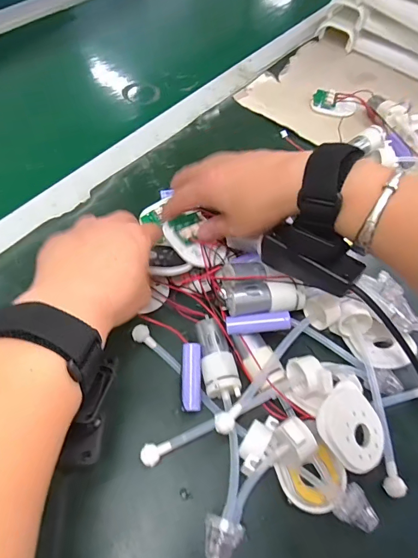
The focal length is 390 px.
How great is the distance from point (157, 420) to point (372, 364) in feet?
0.556

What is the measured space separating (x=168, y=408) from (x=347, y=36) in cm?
60.6

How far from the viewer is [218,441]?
286mm

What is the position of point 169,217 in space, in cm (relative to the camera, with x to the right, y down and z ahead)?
(-3.4, -5.4, 34.6)

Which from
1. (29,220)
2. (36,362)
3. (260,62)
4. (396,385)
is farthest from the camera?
(260,62)

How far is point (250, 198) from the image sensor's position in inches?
10.94

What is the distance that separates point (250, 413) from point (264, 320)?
70 mm

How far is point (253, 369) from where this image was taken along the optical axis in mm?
299

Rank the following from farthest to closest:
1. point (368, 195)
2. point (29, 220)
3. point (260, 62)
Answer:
point (260, 62) → point (29, 220) → point (368, 195)

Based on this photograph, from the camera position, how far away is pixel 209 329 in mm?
318

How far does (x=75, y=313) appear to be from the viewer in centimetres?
20.5

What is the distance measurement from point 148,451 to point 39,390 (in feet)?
0.411

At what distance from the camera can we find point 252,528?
0.868 ft

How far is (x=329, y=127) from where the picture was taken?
497mm

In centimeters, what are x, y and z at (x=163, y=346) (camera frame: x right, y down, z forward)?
(-3.7, 5.5, 32.3)

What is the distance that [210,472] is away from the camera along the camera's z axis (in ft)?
0.914

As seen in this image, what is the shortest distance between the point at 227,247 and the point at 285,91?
29.6cm

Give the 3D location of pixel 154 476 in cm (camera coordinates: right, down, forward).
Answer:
(-3.8, 13.9, 27.6)

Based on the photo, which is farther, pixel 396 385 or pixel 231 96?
pixel 231 96

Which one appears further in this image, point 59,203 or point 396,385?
point 59,203

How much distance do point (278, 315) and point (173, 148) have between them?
0.823ft

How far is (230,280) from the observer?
31.8 centimetres

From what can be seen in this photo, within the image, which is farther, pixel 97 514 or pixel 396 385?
pixel 396 385
